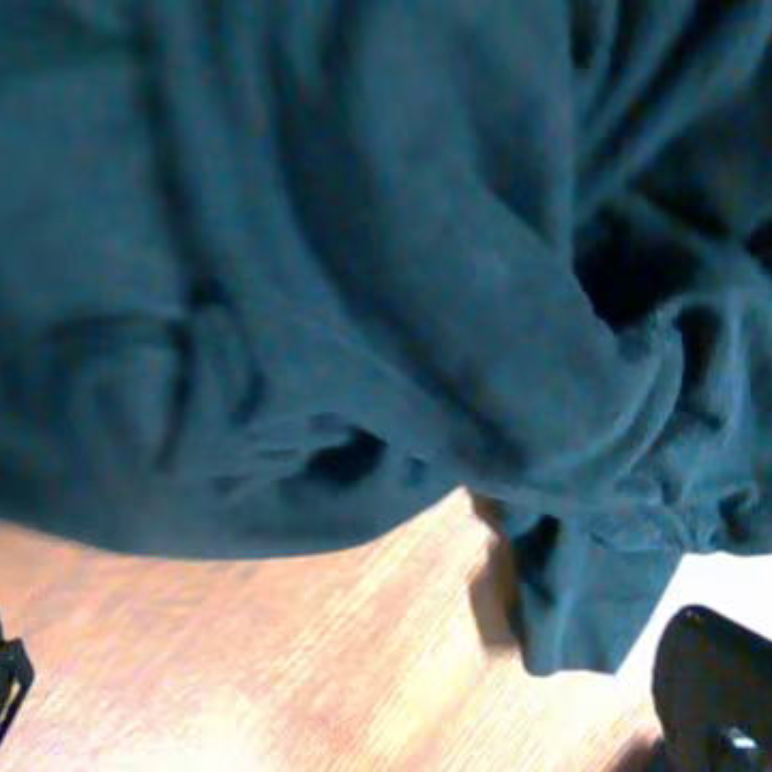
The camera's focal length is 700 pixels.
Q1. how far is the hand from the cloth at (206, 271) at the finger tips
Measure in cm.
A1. 12.7

